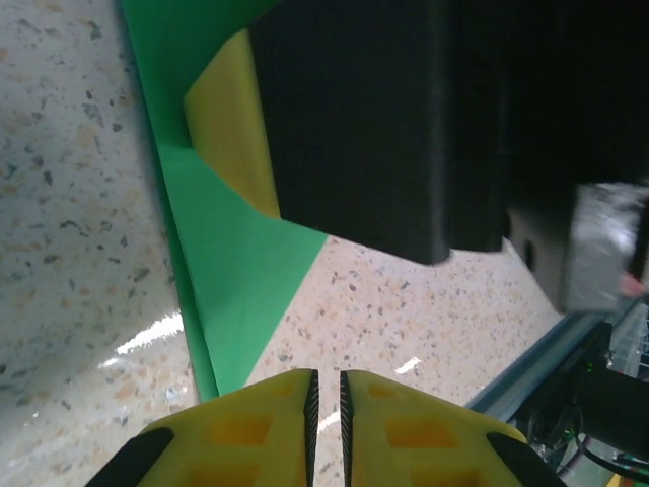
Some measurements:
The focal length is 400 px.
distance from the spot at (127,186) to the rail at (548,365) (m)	0.356
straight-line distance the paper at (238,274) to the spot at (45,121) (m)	0.063
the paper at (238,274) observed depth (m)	0.124
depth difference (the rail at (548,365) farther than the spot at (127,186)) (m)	0.234
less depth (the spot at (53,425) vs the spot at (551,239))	spot at (551,239)
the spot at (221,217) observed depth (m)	0.117
